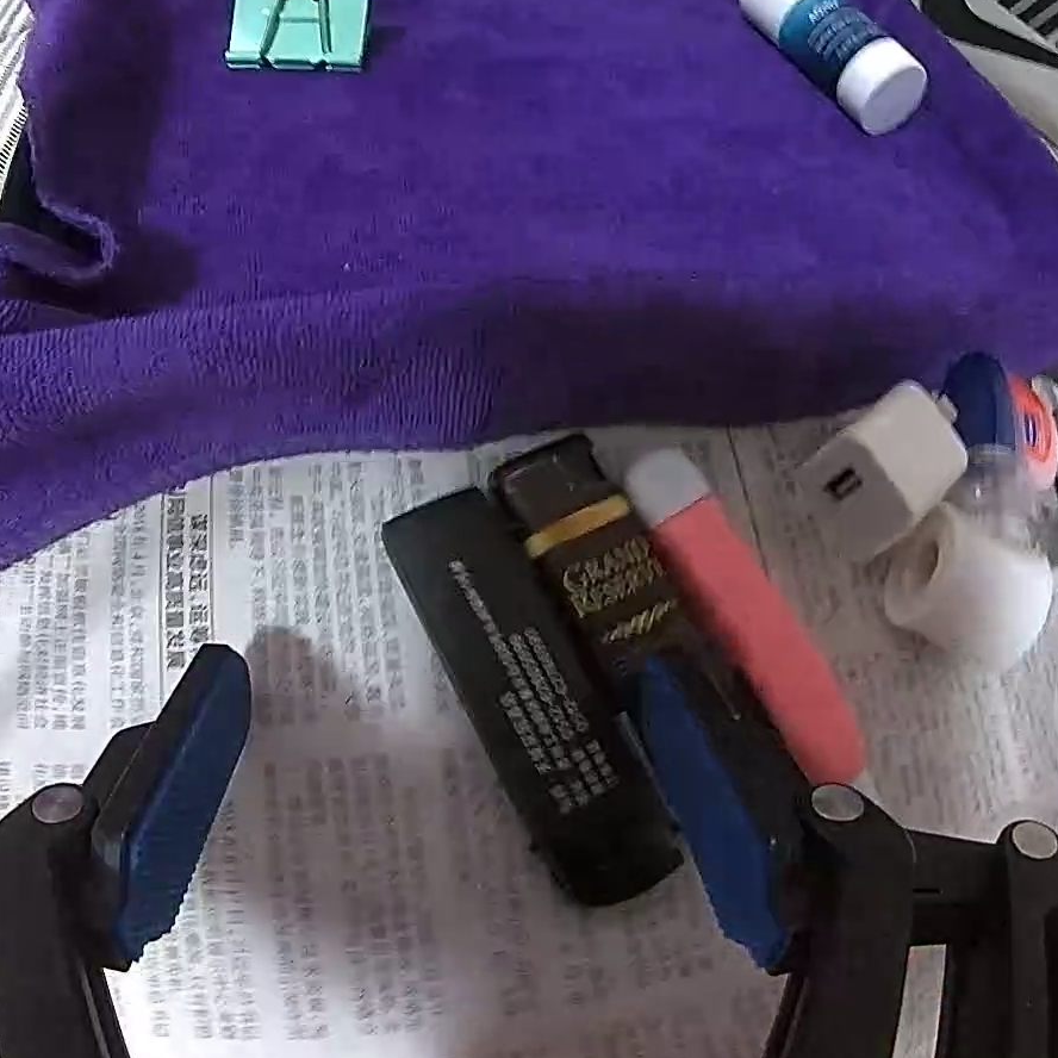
Q: What's the black box's width?
1. 1.6 inches
2. 0.9 inches
A: 2.
Q: the depth at the newspaper?
1. 7.4 inches
2. 13.7 inches
3. 4.0 inches
A: 3.
Q: What's nearer the camera in this picture, the white bottle or the pink stick?
1. the white bottle
2. the pink stick
A: 2.
Q: Can you tell me whether the black box or the green clip is closer to the camera?
1. the black box
2. the green clip
A: 1.
Q: Taking depth into account, what's the distance between the purple towel at column 515, row 215 and the green clip at column 294, row 23?
1. 3.7 inches
2. 1.8 inches
3. 0.9 inches
4. 7.7 inches
A: 1.
